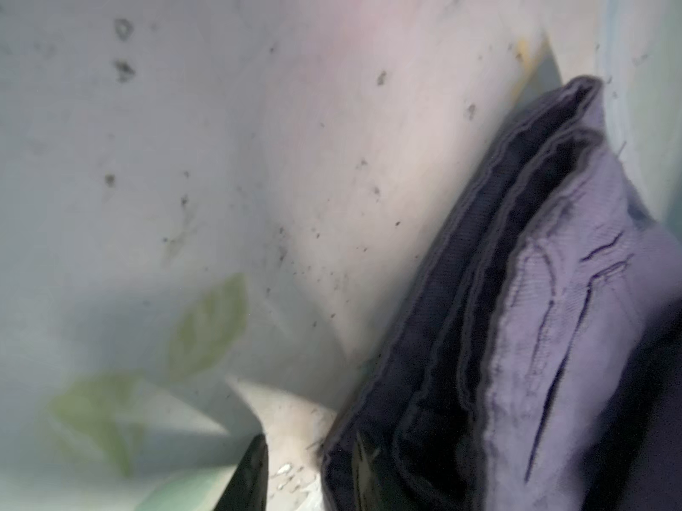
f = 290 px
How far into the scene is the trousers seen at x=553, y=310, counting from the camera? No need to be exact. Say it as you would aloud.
Ten centimetres
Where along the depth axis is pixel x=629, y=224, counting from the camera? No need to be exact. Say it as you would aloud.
Eleven centimetres
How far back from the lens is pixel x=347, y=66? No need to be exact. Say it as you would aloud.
Eight centimetres
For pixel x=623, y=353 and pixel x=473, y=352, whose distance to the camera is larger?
Pixel x=623, y=353
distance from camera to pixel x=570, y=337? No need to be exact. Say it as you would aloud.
Eleven centimetres
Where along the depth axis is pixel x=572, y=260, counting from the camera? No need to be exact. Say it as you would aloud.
Ten centimetres
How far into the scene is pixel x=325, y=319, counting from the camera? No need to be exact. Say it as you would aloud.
Nine centimetres
